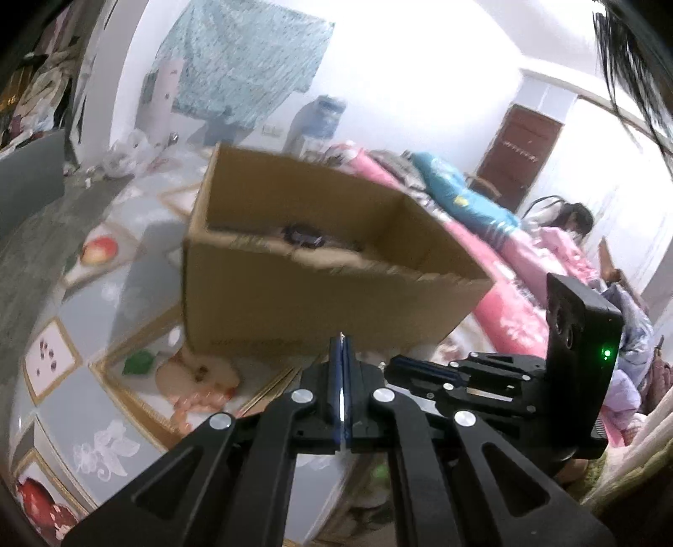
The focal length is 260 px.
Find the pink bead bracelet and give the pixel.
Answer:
(198, 398)

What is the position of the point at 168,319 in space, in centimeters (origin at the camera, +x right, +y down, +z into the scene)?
(-15.2, 3.2, 19.6)

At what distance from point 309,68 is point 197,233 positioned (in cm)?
222.8

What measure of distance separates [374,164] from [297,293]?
84.2cm

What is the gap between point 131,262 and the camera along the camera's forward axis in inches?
8.46

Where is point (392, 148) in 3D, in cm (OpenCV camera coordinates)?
(53.6, -131.1, 222.2)

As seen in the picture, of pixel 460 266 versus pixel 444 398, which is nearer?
pixel 444 398

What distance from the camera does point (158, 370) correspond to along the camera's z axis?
0.160 metres

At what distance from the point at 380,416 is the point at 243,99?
7.391ft

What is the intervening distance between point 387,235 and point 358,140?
2.071 m

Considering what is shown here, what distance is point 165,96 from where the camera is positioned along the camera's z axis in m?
1.173

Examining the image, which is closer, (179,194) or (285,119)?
(179,194)

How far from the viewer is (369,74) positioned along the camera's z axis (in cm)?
168.1

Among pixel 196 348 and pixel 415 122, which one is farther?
pixel 415 122

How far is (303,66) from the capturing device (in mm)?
1517

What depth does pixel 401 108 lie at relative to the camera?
6.440 feet

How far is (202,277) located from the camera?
0.440 feet

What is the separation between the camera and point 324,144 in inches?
75.08
